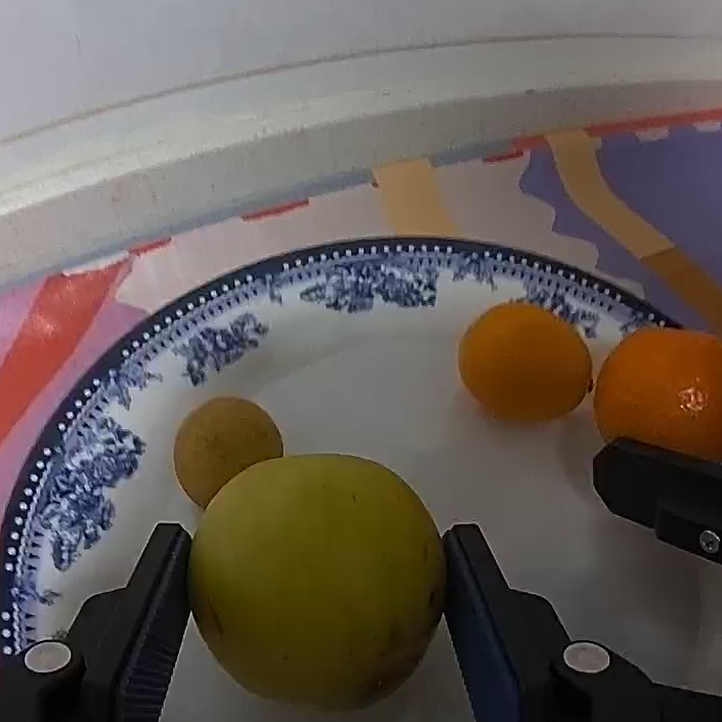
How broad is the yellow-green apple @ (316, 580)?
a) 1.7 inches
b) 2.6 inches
a
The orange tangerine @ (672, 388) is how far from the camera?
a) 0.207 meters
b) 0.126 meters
b
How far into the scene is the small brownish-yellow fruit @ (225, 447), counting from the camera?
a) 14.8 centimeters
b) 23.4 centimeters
a
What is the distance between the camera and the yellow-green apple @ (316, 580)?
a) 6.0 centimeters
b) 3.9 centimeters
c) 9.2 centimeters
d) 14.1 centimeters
c
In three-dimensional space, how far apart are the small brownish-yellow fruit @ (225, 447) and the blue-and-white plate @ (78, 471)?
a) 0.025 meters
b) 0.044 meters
b
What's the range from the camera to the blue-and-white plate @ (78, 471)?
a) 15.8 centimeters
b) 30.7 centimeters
a
